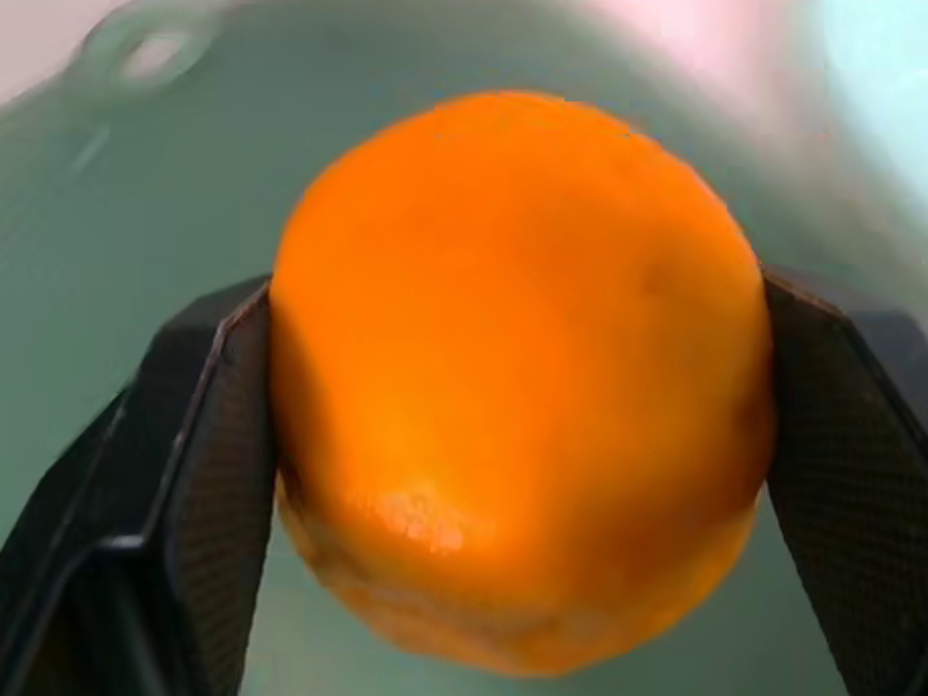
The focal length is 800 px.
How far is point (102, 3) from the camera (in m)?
0.231
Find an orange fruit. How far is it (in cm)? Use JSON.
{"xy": [522, 348], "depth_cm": 7.6}
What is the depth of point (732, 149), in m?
0.187
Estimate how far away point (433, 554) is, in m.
0.073
